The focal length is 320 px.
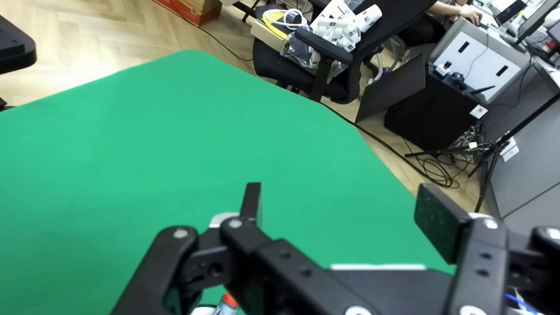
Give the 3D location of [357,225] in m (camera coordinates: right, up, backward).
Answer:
(0.129, -0.112, -0.545)

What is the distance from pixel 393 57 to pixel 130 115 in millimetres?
3485

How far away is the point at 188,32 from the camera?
223.0cm

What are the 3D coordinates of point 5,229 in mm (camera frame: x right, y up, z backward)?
(-289, -73, -336)

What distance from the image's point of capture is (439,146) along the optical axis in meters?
2.405

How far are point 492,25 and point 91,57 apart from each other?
2661mm

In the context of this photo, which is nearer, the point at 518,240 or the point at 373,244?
the point at 518,240

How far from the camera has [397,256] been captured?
1.759 ft

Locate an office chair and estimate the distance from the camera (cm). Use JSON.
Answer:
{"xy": [304, 74], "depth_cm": 148.6}

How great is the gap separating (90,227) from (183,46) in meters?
1.945

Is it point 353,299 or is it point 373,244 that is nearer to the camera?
point 353,299

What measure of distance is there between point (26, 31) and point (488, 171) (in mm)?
2801

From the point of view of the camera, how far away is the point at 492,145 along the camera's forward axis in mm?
2141

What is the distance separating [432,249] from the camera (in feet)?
1.900

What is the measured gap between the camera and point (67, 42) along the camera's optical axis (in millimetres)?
1682

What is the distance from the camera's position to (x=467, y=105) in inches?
85.57

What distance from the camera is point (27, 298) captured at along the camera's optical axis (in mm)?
306

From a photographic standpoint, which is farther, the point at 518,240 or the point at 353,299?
the point at 518,240
